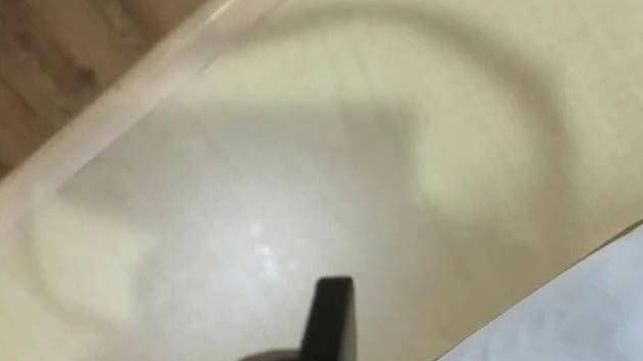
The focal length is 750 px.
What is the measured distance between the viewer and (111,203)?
382 millimetres

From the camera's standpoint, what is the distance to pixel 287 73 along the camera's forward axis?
1.098ft

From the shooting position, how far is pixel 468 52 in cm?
31.0

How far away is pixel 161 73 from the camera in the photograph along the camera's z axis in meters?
0.350

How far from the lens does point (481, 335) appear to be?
34.1cm

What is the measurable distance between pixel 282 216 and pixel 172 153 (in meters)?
0.059

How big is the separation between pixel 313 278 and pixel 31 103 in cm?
118.0

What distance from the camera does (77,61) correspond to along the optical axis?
136.4 centimetres

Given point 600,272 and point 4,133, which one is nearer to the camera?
point 600,272

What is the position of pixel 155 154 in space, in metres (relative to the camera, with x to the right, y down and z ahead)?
(-0.076, -0.012, 0.366)

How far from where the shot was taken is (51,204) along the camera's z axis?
392 millimetres

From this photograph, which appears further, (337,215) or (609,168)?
(337,215)

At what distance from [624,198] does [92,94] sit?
119.8 cm

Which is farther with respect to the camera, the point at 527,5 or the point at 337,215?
the point at 337,215

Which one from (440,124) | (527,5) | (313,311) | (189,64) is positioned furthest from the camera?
(189,64)

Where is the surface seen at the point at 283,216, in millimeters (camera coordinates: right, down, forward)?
(-17, 17, 356)

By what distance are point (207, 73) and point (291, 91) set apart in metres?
0.039

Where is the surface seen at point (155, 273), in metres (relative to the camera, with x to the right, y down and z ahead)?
(-0.081, 0.047, 0.386)

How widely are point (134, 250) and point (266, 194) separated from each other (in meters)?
0.078

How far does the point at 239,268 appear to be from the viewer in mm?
371

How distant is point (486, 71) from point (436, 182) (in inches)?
2.09

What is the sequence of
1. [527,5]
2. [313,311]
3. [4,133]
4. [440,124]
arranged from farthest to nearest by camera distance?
[4,133], [440,124], [527,5], [313,311]

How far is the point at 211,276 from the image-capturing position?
1.238 ft
